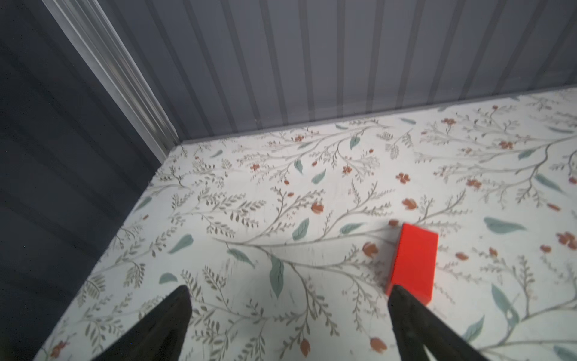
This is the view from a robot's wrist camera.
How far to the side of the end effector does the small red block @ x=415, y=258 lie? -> 4 inches to the right
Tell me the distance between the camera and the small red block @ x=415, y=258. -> 7 inches
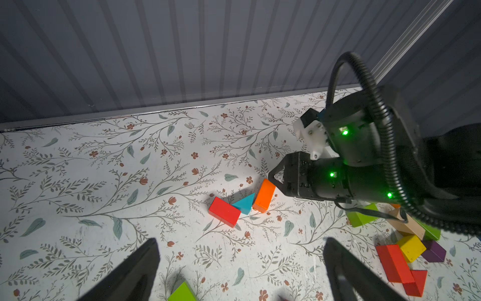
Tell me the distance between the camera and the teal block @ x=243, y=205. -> 13 inches
